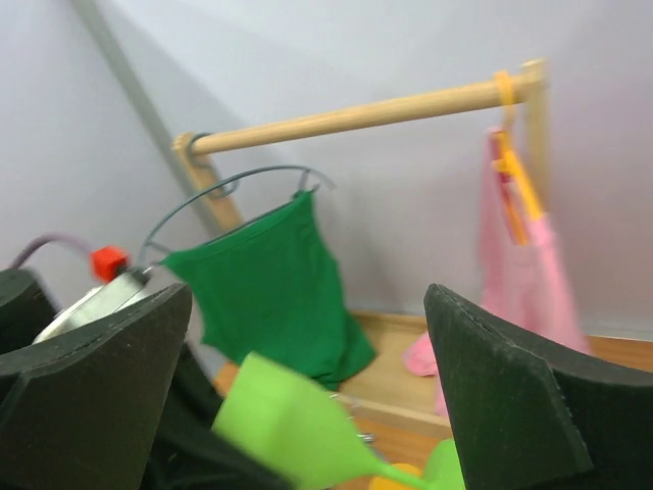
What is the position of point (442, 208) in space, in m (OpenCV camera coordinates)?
(0.230, -0.065, 0.770)

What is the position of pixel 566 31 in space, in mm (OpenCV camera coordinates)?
(326, -283, 526)

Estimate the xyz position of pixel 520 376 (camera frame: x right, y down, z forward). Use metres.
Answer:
(0.040, 0.027, 0.080)

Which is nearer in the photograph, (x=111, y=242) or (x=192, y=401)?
(x=192, y=401)

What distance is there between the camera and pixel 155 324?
121mm

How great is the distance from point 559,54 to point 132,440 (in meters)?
0.659

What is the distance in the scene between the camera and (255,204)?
1000 millimetres

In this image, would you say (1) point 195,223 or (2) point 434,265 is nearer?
(2) point 434,265

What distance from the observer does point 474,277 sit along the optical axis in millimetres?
839

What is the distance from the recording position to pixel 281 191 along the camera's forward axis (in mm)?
933

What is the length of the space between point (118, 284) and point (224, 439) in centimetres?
11.7

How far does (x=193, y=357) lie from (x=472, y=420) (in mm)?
203

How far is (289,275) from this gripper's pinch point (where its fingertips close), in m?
0.642

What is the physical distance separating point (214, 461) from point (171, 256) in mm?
505

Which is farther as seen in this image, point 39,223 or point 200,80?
point 200,80

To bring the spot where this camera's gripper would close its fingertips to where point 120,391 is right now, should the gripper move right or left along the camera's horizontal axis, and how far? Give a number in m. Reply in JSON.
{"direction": "left", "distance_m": 0.045}

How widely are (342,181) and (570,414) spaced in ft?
2.571

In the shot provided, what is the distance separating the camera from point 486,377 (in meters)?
0.097

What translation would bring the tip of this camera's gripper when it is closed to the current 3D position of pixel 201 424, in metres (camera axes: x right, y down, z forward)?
(-0.071, 0.095, 0.100)

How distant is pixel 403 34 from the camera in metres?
0.614

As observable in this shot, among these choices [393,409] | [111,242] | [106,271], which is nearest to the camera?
[106,271]

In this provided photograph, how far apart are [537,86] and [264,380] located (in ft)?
1.186

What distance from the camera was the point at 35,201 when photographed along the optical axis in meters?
0.733

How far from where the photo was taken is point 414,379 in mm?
812

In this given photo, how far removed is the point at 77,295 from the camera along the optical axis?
31.31 inches

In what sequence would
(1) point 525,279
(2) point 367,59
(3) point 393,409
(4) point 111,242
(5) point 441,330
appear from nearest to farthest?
(5) point 441,330 → (1) point 525,279 → (2) point 367,59 → (3) point 393,409 → (4) point 111,242

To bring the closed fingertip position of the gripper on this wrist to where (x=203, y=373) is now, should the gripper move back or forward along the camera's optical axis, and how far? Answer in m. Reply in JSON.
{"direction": "forward", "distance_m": 0.115}
